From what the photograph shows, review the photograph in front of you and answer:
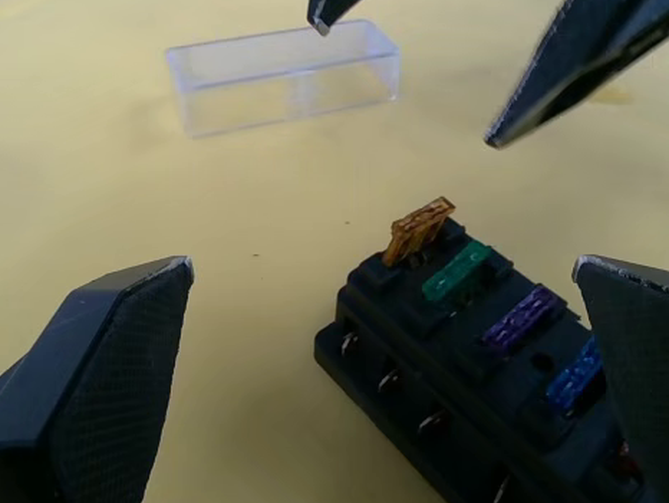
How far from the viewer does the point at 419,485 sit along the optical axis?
0.421 feet

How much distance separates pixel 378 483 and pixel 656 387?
0.225 feet

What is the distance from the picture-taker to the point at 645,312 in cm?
8.1

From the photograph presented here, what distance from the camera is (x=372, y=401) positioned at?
134 millimetres

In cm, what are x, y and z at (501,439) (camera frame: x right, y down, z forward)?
(3.3, 3.7, 11.3)

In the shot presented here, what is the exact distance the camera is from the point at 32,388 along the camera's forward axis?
6.1 centimetres

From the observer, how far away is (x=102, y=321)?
0.229ft

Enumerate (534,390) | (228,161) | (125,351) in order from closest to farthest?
(125,351) < (534,390) < (228,161)

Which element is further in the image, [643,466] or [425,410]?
[425,410]

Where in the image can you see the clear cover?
[283, 75]

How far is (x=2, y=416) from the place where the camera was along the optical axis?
5.8cm

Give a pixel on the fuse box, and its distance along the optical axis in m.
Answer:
(503, 375), 0.118 m

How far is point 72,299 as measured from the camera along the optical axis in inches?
2.93

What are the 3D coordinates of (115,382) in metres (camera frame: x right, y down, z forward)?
(-0.027, 0.016, 0.070)

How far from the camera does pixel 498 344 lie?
0.388ft

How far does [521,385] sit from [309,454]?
0.162 feet

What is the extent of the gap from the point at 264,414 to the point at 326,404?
0.015 meters

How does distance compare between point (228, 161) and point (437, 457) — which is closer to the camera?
point (437, 457)

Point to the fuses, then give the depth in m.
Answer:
(452, 275), 0.130 m

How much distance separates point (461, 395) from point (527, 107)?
0.059 metres
